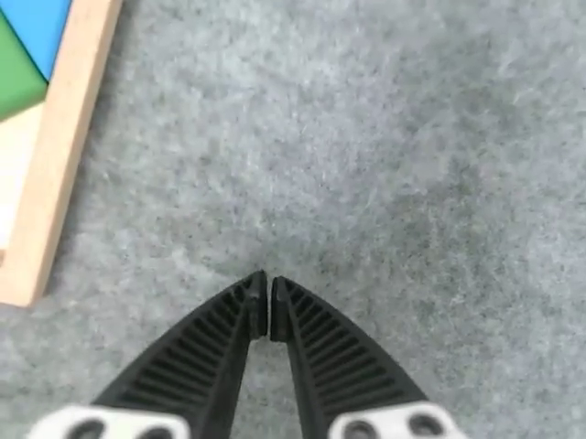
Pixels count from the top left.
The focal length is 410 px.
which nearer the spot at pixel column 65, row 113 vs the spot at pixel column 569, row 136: spot at pixel column 65, row 113
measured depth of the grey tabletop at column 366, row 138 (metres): 0.133
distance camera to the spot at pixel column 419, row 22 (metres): 0.135
